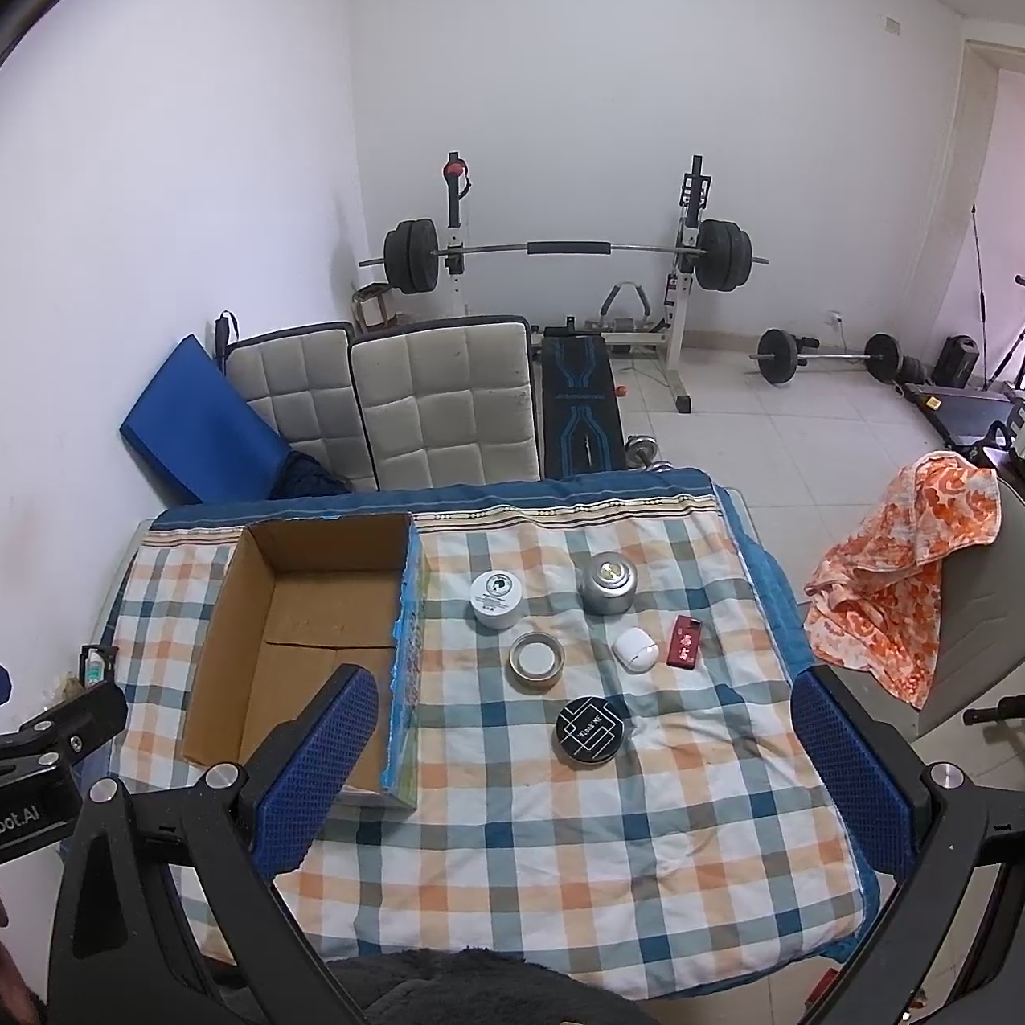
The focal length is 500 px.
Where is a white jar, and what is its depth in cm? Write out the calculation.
Location: (498, 600)
Endpoints: (497, 570), (497, 630)
Size in pixels = 630 - 570 = 60 px
Physical size ≈ 7.7 cm
Distance = focal length × physical size / size in pixels = 500 × 7.7 / 60 = 64.2 cm
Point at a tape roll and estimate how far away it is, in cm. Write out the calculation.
Location: (536, 660)
Endpoints: (508, 660), (564, 660)
Size in pixels = 564 - 508 = 56 px
Physical size ≈ 6.6 cm
Distance = focal length × physical size / size in pixels = 500 × 6.6 / 56 = 58.9 cm
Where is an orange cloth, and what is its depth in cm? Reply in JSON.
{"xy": [902, 592], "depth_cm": 88.0}
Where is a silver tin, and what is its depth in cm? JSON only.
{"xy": [608, 585], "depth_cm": 60.8}
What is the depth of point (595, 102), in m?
1.489
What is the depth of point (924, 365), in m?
2.523
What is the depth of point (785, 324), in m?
2.414
